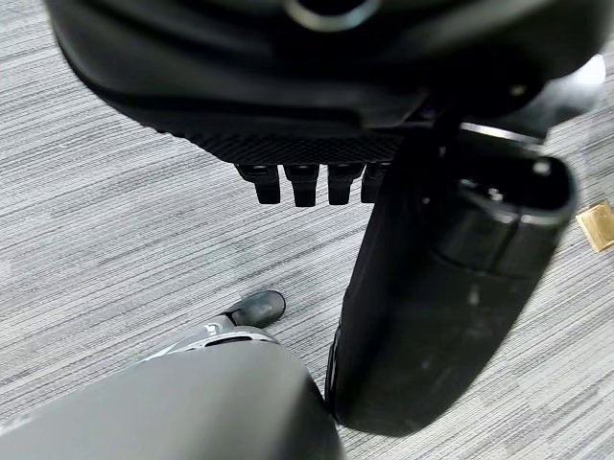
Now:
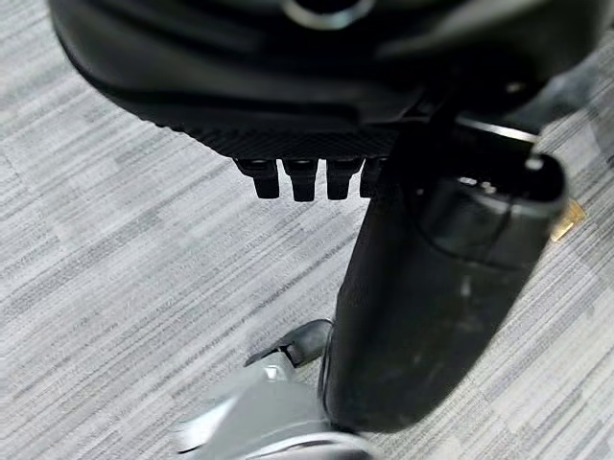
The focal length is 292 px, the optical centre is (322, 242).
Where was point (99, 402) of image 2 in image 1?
[172, 284]
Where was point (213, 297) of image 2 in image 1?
[291, 220]
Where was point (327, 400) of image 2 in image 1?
on the gripper
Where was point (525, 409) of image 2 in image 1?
[546, 391]
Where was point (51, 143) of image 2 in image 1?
hidden
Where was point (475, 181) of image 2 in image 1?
on the gripper
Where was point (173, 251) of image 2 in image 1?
hidden
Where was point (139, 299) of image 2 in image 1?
[227, 205]
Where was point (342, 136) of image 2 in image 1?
on the gripper
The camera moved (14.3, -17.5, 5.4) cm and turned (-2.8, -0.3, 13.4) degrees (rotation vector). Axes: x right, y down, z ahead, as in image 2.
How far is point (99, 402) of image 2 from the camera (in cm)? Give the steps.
Match in image 1: (172, 284)
Lens distortion: small
With the camera's turn undone = (172, 284) rotated by (2.8, 0.3, -13.4) degrees = (187, 303)
Shift in y = 303 - 402 = -99 px
Pixels from centre = 303 - 242 = 61 px
Depth = (focal length × move down - pixels from centre × move ahead) / shift = (292 × (-17.5) - 61 × 5.4) / (-99) = (-5110 - 329.4) / (-99) = -5439.4 / (-99) = 54.9 cm
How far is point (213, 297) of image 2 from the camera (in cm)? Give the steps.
Match in image 1: (291, 220)
Lens distortion: small
With the camera's turn undone = (291, 220) rotated by (2.8, 0.3, -13.4) degrees = (286, 213)
Shift in y = 213 - 297 = -84 px
Pixels from centre = 213 - 242 = -29 px
Depth = (focal length × move down - pixels from centre × move ahead) / shift = (292 × (-17.5) - (-29) × 5.4) / (-84) = (-5110 - (-156.6)) / (-84) = -4953.4 / (-84) = 59.0 cm
